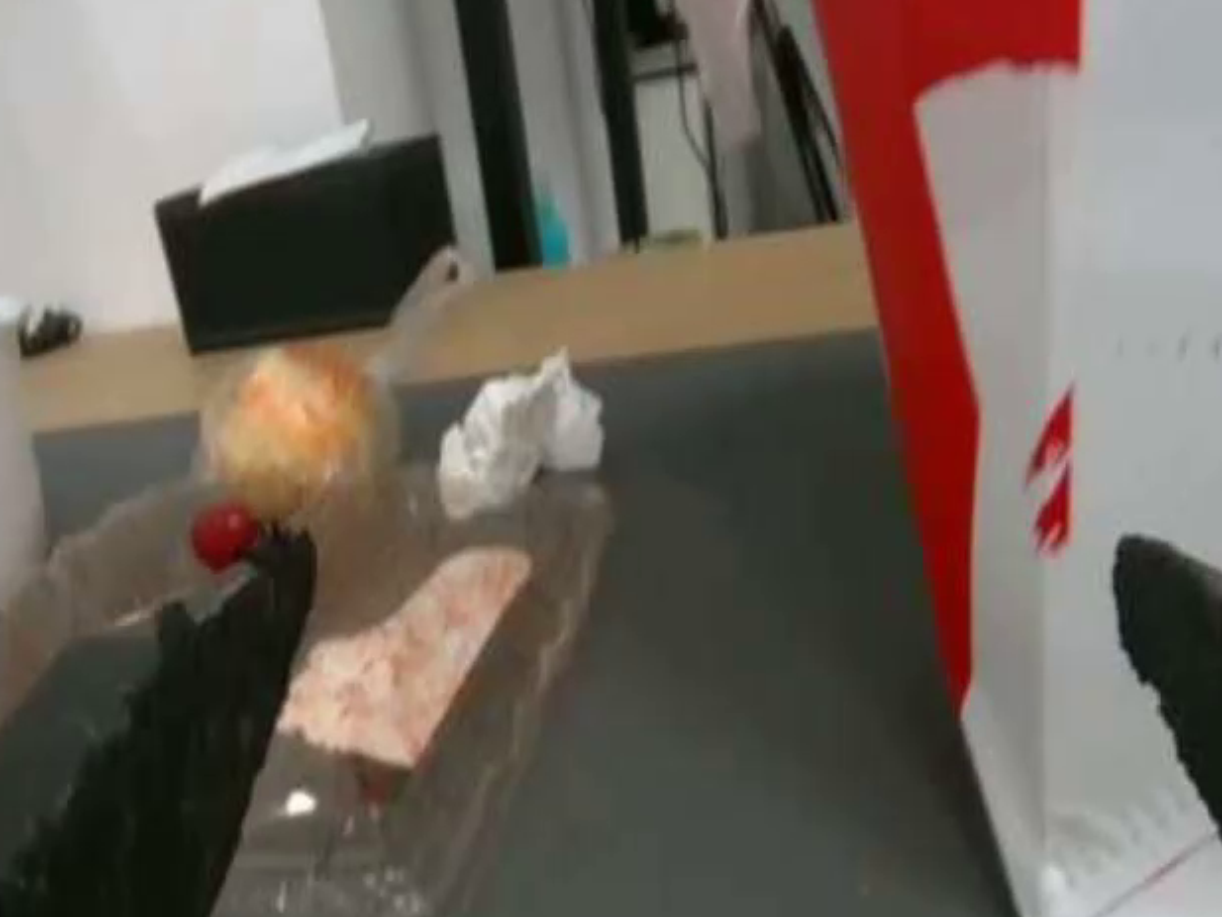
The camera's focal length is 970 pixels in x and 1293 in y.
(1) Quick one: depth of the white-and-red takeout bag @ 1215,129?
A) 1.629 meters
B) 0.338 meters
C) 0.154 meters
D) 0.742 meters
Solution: C
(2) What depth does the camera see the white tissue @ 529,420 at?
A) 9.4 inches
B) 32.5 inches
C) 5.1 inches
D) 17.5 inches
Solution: D
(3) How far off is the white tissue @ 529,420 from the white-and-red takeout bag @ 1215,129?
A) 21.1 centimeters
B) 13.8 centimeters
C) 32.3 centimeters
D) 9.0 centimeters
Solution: C
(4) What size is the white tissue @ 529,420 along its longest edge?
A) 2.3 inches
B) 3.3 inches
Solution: B
